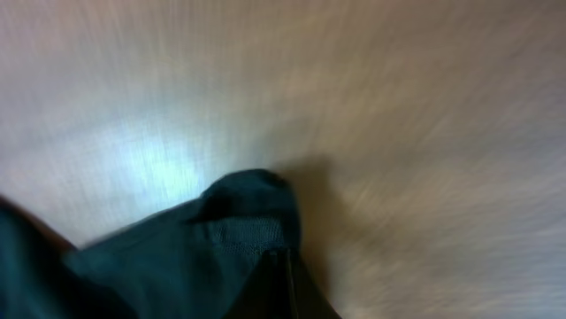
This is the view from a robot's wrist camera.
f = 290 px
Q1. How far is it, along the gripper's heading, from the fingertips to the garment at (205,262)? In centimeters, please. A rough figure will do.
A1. About 3cm.

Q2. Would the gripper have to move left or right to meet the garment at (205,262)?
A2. Left.

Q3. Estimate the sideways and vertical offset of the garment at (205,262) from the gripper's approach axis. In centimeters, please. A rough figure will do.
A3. Left 3cm, down 3cm.

